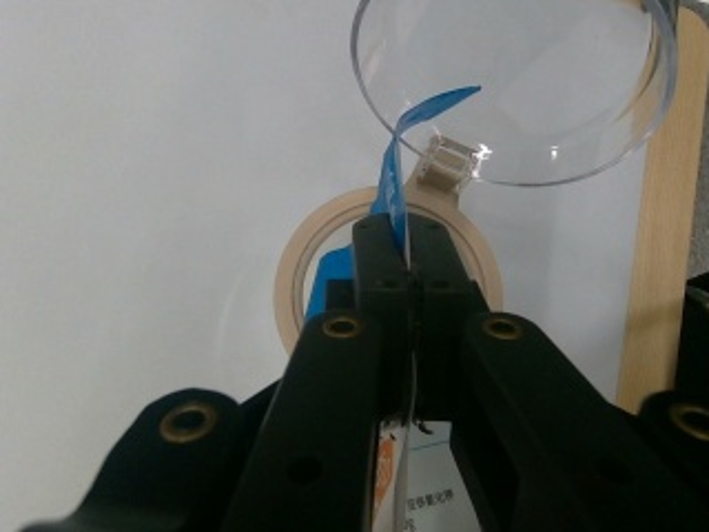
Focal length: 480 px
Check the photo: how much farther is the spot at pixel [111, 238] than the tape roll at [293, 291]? My estimate is 9.2 cm.
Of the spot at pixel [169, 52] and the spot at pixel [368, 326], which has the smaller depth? The spot at pixel [368, 326], it seems.
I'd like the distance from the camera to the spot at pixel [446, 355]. Close to 8.7 cm.
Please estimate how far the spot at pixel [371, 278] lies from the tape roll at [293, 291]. About 7.7 cm, straight-line.
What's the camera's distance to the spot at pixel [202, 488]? Close to 5.2 cm.
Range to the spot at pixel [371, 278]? Somewhere near 9.3 cm.
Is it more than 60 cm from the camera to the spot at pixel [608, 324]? nope
